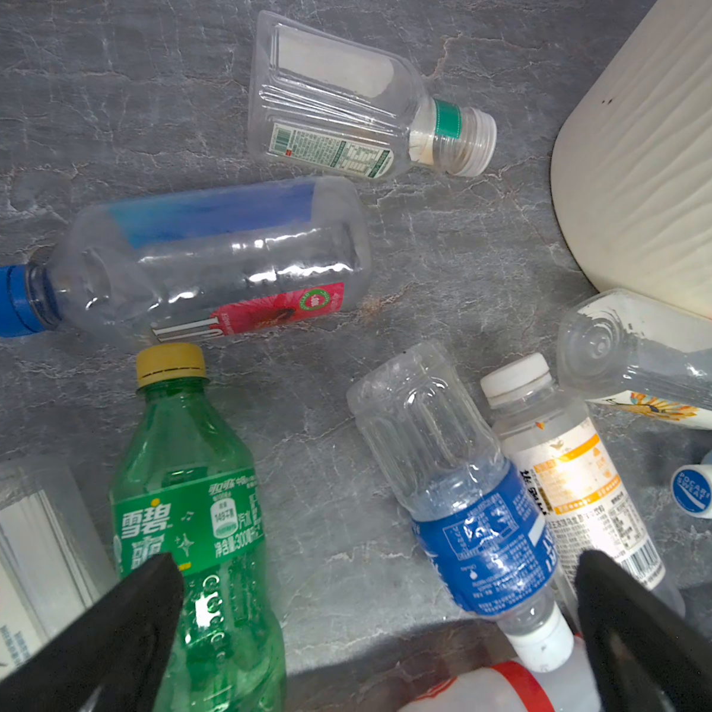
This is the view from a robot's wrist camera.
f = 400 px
Give me the width of the blue label at (490,547), please.
That'd be about 5.7 centimetres.

Any idea how far the blue-labelled bottle at (458,485) is from the green Sprite bottle at (181,498)?
12.3 centimetres or so.

How wide does the blue-labelled bottle at (458,485) measure?
Just about 5.8 centimetres.

What's nearer the camera in this picture, the green Sprite bottle at (181,498) or the blue label at (490,547)?
The green Sprite bottle sits closer.

